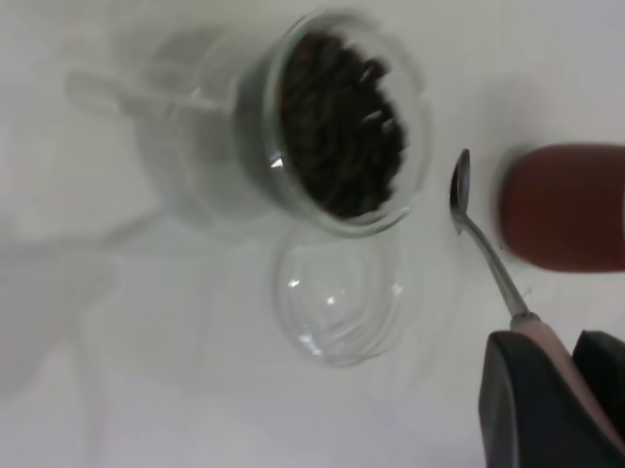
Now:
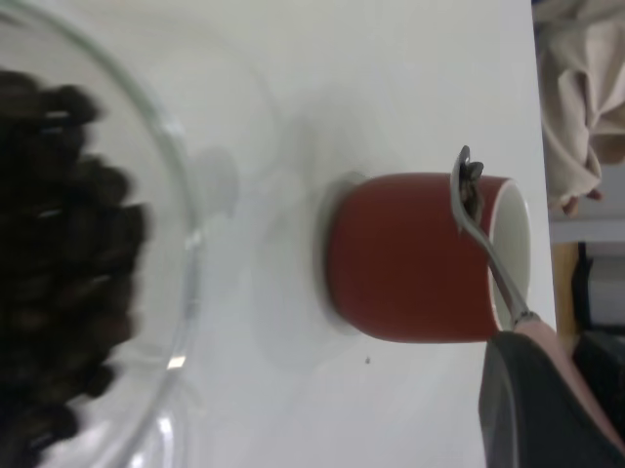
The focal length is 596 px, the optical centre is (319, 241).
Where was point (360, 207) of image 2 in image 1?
[530, 166]
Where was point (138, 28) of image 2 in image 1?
[387, 39]
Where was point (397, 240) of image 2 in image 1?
[556, 188]
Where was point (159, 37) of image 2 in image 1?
[399, 44]
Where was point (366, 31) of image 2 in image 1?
[547, 36]
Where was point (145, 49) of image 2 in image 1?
[390, 51]
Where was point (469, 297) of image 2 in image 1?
[609, 230]
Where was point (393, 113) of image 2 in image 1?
[567, 101]
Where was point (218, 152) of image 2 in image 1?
[428, 119]
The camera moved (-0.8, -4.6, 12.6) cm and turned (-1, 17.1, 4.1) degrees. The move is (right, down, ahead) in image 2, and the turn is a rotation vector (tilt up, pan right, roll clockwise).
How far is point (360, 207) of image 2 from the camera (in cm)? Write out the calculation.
Same point in image 1: (530, 166)
Lens distortion: small
Corrected for the turn = (530, 166) rotated by (1, -17.1, -4.1) degrees = (339, 152)
Shift in y = 152 - 207 = -55 px
Pixels from centre = 152 - 241 = -89 px
Depth = (focal length · move down - pixels from centre · move ahead) / shift = (596 · (-4.6) - (-89) · 12.6) / (-55) = (-2741.6 - (-1121.4)) / (-55) = -1620.2 / (-55) = 29.5 cm
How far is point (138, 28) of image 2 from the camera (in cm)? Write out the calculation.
Same point in image 1: (387, 39)
Lens distortion: small
Corrected for the turn = (387, 39) rotated by (1, -17.1, -4.1) degrees = (192, 26)
Shift in x = 192 - 138 = 54 px
Pixels from centre = 192 - 319 = -127 px
Depth = (focal length · move right - pixels from centre · move ahead) / shift = (596 · (-0.8) - (-127) · 12.6) / 54 = (-476.8 - (-1600.2)) / 54 = 1123.4 / 54 = 20.8 cm
